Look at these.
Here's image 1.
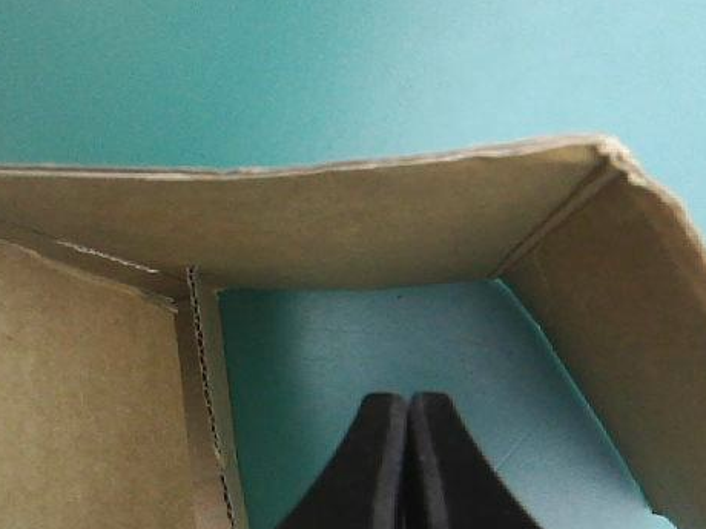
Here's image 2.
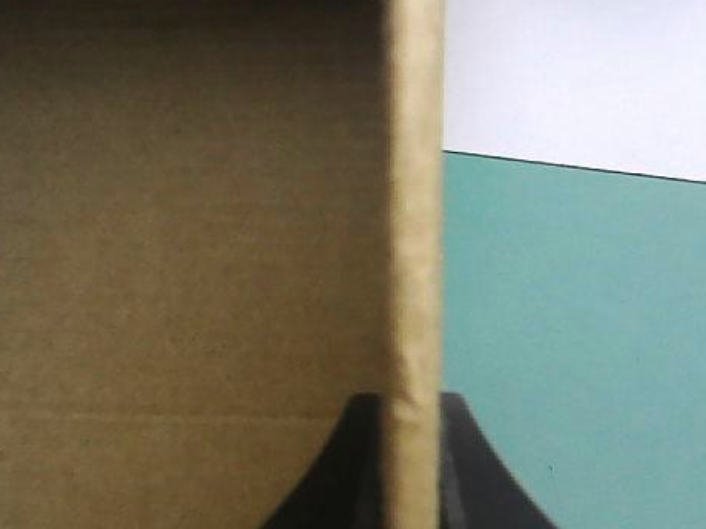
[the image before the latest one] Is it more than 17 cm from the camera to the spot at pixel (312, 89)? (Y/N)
Y
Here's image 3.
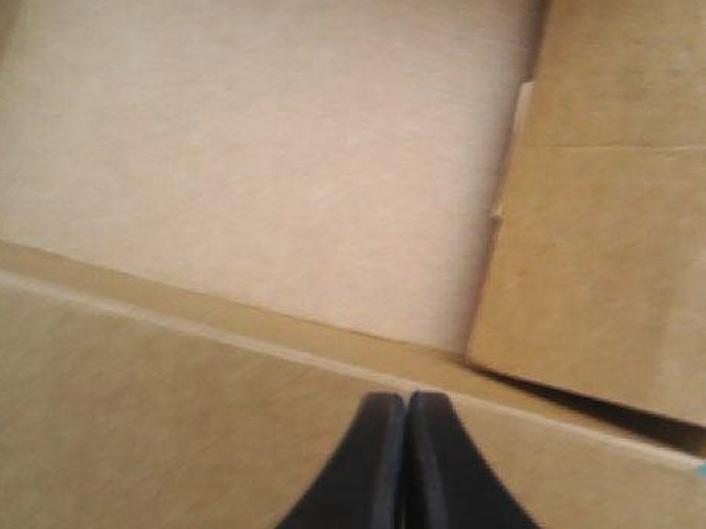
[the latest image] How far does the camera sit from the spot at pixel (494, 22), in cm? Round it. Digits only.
32
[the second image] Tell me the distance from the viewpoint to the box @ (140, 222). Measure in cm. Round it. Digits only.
18
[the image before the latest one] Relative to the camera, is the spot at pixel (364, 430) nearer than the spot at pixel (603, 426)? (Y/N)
Y
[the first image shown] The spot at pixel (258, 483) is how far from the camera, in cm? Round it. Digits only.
26
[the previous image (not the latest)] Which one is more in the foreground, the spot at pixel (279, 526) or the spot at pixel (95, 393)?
spot at pixel (279, 526)
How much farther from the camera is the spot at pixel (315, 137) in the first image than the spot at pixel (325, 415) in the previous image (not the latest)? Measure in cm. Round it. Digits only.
11
